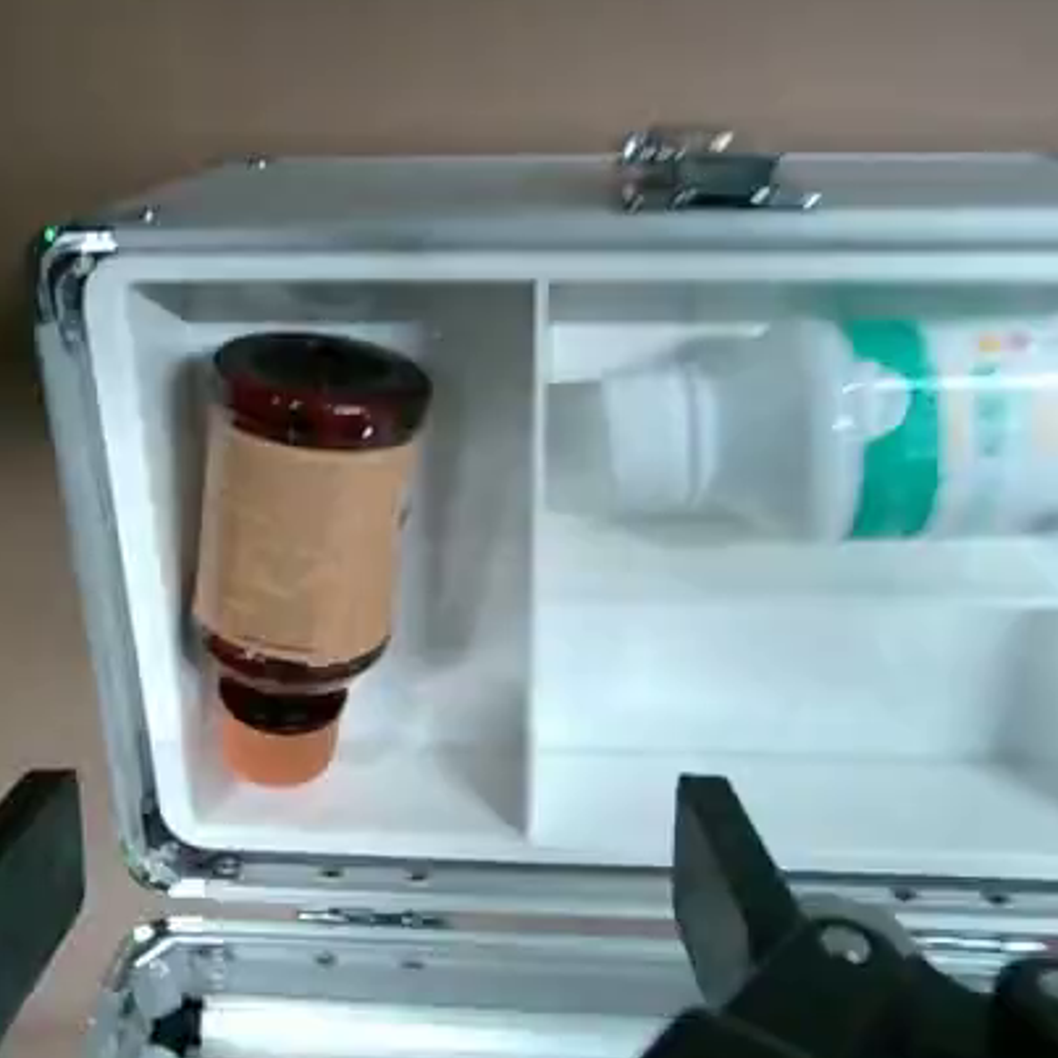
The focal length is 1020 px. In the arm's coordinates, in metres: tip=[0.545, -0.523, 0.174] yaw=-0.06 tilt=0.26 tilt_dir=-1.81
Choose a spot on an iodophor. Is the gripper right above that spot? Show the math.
Iodophor: at (305, 529)
Where the gripper would land: (427, 527)
Gap right in the image ≈ -0.021 m
Gap up in the image ≈ 0.020 m
Image right, in the arm's axes = (cos(yaw), sin(yaw)) = (cos(-0.06), sin(-0.06)) = (0.998, -0.060)
Image up, in the arm's axes = (-sin(yaw), cos(yaw)) = (0.060, 0.998)
Move = gap right * image right + gap up * image up = -0.021 * (0.998, -0.060) + 0.020 * (0.060, 0.998) = (-0.020, 0.021) m
New position = tip + move = (0.545, -0.523) + (-0.020, 0.021) = (0.525, -0.502) m
Distance to move = sqrt((-0.020)^2 + 0.021^2) = 0.029 m
Lined up (within 0.02 m)? 0.029 >= 0.02, so no
